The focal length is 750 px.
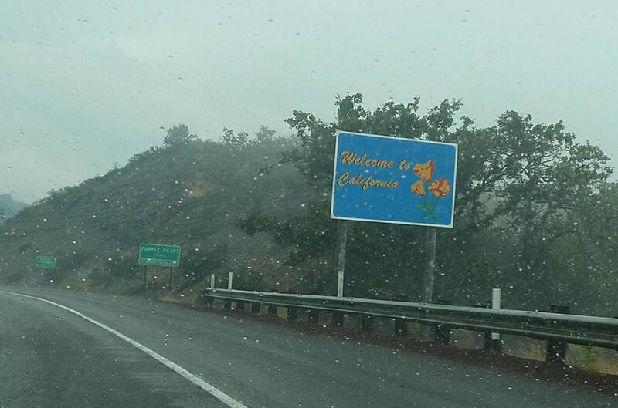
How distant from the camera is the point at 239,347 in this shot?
12.8m

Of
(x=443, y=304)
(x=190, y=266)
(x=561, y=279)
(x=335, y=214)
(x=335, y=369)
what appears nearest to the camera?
(x=335, y=369)

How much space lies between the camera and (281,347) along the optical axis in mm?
13172

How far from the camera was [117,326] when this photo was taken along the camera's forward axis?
16.7m

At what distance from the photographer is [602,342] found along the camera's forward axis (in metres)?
9.57

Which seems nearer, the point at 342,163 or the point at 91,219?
the point at 342,163

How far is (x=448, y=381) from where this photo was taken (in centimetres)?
938

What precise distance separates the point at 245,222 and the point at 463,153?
386 inches

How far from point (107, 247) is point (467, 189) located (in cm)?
4472

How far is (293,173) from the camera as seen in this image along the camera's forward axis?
68125mm

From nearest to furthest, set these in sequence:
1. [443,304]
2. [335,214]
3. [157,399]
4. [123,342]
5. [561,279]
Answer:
[157,399], [123,342], [443,304], [335,214], [561,279]

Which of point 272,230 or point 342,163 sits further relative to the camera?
point 272,230

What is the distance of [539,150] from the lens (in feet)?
104

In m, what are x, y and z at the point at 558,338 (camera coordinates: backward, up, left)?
(-10.53, -1.88, -3.48)

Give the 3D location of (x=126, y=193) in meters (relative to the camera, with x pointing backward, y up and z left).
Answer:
(-79.19, 1.05, 19.17)

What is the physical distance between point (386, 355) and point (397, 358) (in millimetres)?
502

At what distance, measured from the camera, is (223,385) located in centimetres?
848

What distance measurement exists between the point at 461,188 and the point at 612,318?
2309cm

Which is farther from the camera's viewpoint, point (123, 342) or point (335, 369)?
point (123, 342)

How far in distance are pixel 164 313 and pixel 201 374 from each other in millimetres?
14663

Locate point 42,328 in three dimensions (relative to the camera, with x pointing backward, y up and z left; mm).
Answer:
(-15680, -2584, 5529)

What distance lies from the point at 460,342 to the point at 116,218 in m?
54.0

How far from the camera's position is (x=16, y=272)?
238ft
